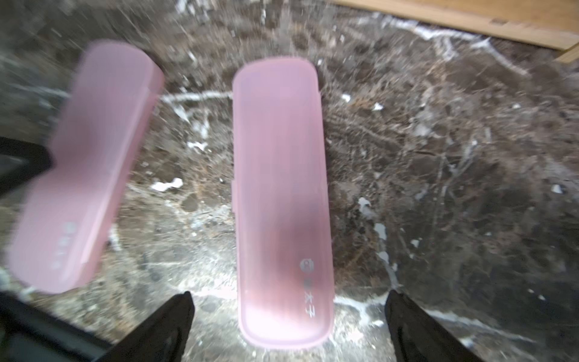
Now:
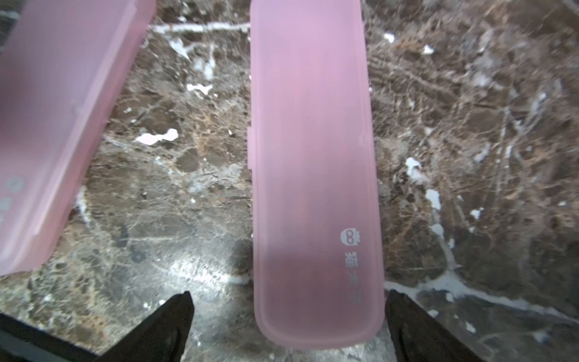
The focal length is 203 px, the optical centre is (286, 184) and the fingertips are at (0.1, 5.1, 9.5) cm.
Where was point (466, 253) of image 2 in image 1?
[407, 275]
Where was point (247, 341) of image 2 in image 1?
[236, 341]
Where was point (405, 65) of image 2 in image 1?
[359, 120]
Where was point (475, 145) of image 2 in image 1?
[416, 186]
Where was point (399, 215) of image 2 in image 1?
[352, 244]
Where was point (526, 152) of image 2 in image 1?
[459, 191]
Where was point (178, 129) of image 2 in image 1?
[182, 178]
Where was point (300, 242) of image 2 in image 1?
[270, 269]
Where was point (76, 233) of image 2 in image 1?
[111, 259]
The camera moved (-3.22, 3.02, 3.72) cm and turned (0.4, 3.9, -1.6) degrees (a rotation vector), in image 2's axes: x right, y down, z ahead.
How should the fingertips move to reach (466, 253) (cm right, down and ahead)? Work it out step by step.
In image 1: (407, 275)
Lens distortion: small
Without the rotation = (407, 275) rotated by (-0.4, -3.9, 1.6) degrees = (387, 276)
Disparity in x = 387 - 466 = -79 px
Pixels from centre = 387 - 286 = 101 px
Depth = (focal length * move right - pixels from centre * move ahead) / disparity = (203 * (-3.22) - 101 * 3.72) / (-79) = (-653.66 - 375.72) / (-79) = -1029.38 / (-79) = 13.0 cm
Right of the camera ~ 11.6 cm
Down from the camera ~ 4.1 cm
From the fingertips = (right, down, depth) - fingertips = (11.6, 4.1, 13.0) - (0.1, 5.1, 9.5) = (11.5, -1.0, 3.5) cm
If I closed now, would that point be between the fingertips? no
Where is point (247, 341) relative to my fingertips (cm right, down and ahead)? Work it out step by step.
In image 1: (236, 341)
Lens distortion: small
Without the rotation = (236, 341) rotated by (-0.4, -3.9, 1.6) degrees = (216, 345)
Disparity in x = 216 - 247 = -31 px
Pixels from centre = 216 - 286 = -70 px
Depth = (focal length * move right - pixels from centre * move ahead) / disparity = (203 * (-3.22) - (-70) * 3.72) / (-31) = (-653.66 - (-260.4)) / (-31) = -393.26 / (-31) = 12.7 cm
Right of the camera ~ -2.4 cm
Down from the camera ~ 9.2 cm
From the fingertips = (right, down, depth) - fingertips = (-2.4, 9.2, 12.7) - (0.1, 5.1, 9.5) = (-2.5, 4.1, 3.2) cm
If I closed now, would that point be between the fingertips? no
